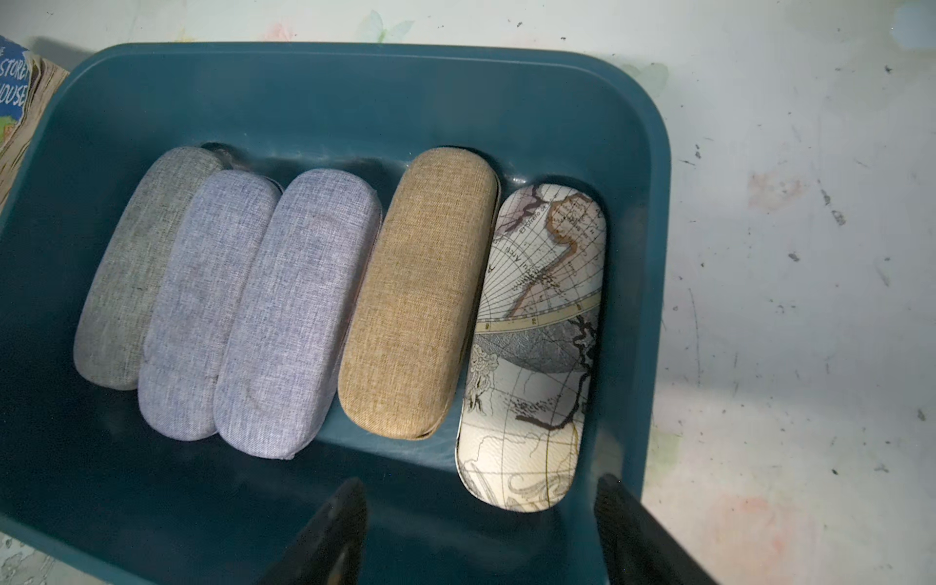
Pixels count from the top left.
Relative to the gripper, the map-print case seen at (x=536, y=344) is on the right.
The lateral offset of the tan case seen at (x=420, y=294) from the gripper fingertips is 3 cm to the left.
The approach depth from the fingertips to the tan case seen at (x=420, y=294) is about 9 cm.
From the hand's current position, the grey case seen at (x=136, y=274) is to the left.
Going by the hand-eye camera, the hand must shift toward the tan case seen at (x=420, y=294) up.
To be level with the map-print case seen at (x=536, y=344), the gripper must still advance 7 cm.
